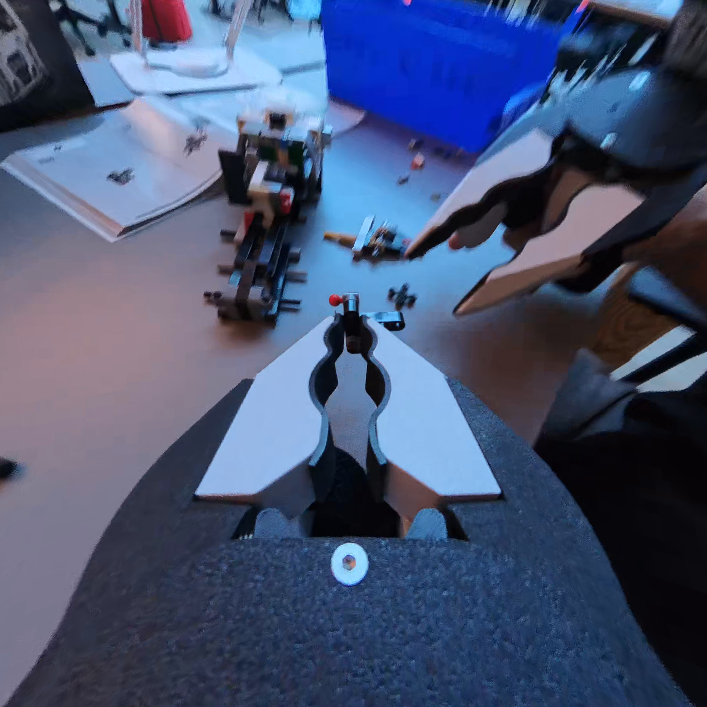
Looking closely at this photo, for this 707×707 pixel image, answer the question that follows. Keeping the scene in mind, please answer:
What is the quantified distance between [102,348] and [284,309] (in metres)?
0.12

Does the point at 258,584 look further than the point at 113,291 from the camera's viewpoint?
No

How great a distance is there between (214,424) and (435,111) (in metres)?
0.50

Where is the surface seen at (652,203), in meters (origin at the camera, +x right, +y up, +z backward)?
(0.147, 0.074, -0.149)

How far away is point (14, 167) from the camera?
0.952ft

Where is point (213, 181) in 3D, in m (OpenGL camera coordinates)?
(-0.136, 0.166, -0.295)

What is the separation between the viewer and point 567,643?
0.137ft

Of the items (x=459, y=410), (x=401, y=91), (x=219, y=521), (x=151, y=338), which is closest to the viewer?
(x=219, y=521)

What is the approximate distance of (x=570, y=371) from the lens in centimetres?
38.5

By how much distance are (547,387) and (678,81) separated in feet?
0.58

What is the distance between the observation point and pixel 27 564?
0.435ft

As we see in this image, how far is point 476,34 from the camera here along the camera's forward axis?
477 mm

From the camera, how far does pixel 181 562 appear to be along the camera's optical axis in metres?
0.05

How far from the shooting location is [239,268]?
0.714 feet

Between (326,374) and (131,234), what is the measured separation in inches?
10.19

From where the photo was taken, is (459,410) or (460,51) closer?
(459,410)

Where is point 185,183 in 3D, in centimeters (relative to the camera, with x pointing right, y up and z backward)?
(-16.3, 16.6, -29.6)

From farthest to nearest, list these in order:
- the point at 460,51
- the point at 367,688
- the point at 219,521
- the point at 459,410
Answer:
the point at 460,51 → the point at 459,410 → the point at 219,521 → the point at 367,688

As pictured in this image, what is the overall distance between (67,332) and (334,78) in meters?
0.51

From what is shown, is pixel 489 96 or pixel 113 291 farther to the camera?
pixel 489 96

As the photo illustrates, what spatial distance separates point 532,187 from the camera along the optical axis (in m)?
0.18

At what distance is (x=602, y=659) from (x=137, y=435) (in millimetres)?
198

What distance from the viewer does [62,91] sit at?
0.35m
